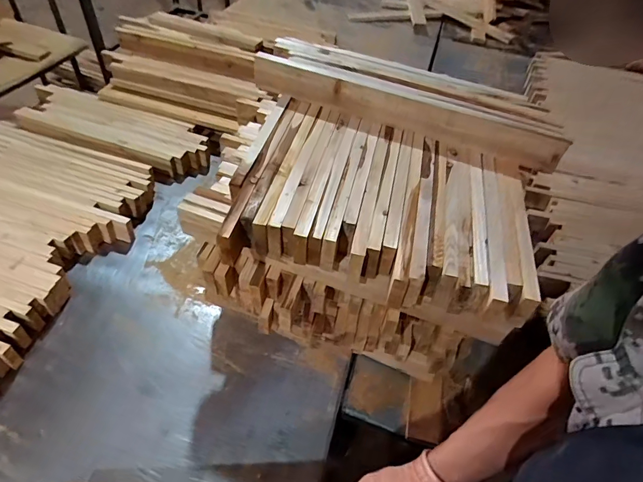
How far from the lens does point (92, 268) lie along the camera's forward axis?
879mm

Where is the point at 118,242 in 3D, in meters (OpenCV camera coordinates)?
(-0.462, 0.004, 0.925)

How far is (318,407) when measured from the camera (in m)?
0.72

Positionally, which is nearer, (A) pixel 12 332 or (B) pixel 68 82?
(A) pixel 12 332

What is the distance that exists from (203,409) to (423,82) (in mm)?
675

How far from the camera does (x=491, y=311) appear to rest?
0.49 meters

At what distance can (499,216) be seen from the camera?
568mm

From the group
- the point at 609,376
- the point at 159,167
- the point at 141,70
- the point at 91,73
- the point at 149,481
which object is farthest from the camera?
the point at 91,73

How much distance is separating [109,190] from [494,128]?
0.83 m

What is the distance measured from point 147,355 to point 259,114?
509 millimetres

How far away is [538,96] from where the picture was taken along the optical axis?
1.55 meters

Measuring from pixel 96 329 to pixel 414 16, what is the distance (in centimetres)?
202.9

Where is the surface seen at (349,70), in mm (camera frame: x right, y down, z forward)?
(48, -295, 705)

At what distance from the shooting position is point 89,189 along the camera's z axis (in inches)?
37.26

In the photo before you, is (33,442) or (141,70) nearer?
(33,442)

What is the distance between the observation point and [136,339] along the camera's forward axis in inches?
30.51

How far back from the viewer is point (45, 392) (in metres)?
0.69

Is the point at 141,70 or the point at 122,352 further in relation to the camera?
the point at 141,70

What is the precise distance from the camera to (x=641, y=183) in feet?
4.05

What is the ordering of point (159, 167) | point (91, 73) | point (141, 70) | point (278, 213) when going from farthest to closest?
point (91, 73) → point (141, 70) → point (159, 167) → point (278, 213)

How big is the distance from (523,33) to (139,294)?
2.23 metres

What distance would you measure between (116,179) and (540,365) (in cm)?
94.5

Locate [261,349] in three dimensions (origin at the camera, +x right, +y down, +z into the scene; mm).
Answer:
(-114, 207, 773)
